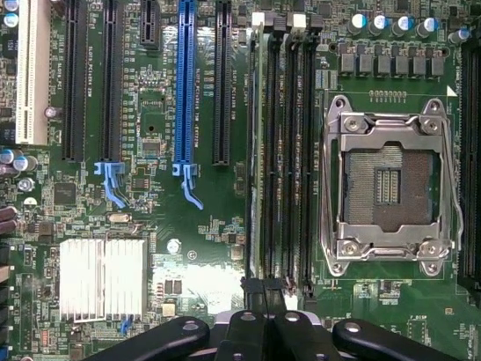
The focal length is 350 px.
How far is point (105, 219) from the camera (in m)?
0.196
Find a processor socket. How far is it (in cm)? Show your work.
Pixel: (389, 202)
Opposite edges: (390, 114), (390, 260)
Apparent span = 260 − 114 = 146 px
Real span ≈ 8.4 cm
Depth = focal length × real span / apparent span = 350 × 8.4 / 146 = 20.1 cm
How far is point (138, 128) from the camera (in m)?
0.197
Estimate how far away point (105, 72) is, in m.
0.194
